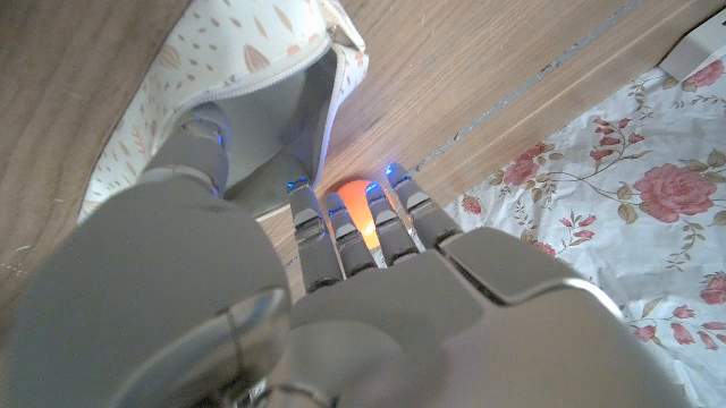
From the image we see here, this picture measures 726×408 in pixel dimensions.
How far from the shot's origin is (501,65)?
9.47 inches

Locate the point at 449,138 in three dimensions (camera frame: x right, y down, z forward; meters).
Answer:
(0.114, -0.081, 0.313)

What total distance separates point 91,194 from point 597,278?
24.02 inches

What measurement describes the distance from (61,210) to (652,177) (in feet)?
2.23

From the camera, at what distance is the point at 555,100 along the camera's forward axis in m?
0.36

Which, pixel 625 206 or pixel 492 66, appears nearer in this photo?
pixel 492 66

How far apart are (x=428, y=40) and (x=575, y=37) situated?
195 millimetres

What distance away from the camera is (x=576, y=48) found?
27.5cm

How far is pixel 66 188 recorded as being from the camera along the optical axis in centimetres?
14.8

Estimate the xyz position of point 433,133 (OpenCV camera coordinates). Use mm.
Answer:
(86, -79, 285)

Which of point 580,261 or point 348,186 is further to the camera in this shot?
point 580,261

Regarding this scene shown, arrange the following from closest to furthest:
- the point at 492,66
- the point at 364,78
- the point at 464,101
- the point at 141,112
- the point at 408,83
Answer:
the point at 141,112 < the point at 364,78 < the point at 408,83 < the point at 492,66 < the point at 464,101

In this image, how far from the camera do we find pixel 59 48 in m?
0.10

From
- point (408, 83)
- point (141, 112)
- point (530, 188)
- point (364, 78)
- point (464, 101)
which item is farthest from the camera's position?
point (530, 188)

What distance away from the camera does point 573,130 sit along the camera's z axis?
0.47 metres

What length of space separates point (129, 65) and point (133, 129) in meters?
0.03

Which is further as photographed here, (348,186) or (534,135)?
(534,135)

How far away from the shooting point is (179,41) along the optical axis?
110 mm

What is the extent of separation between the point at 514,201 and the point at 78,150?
0.57 metres

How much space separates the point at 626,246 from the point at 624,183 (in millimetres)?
93

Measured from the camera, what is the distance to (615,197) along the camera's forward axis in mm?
407

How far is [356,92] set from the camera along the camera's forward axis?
0.19 metres

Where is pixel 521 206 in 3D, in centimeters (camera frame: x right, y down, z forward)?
(31.0, -0.5, 48.0)
